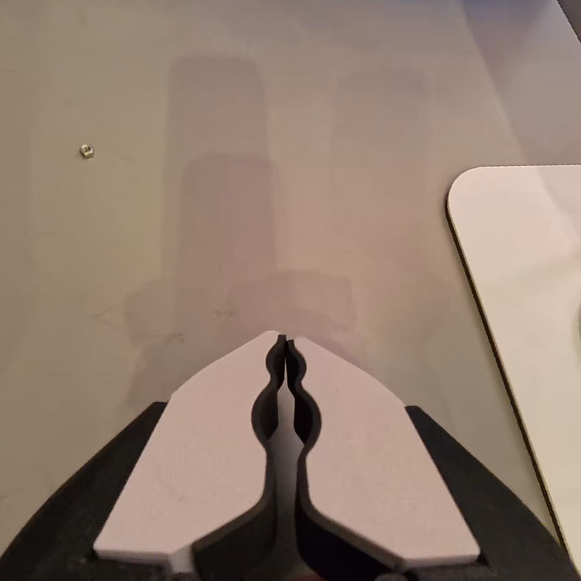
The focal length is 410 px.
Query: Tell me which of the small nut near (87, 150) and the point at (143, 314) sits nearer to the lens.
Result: The point at (143, 314) sits closer.
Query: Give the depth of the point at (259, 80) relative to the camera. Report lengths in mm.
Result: It's about 240 millimeters away.
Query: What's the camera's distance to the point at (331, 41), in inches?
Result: The point at (331, 41) sits about 10.5 inches away.
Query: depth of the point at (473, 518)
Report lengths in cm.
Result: Its depth is about 6.4 centimeters.
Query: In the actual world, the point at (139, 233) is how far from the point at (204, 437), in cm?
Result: approx 12.3 centimeters
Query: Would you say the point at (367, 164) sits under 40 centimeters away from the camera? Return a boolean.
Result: true
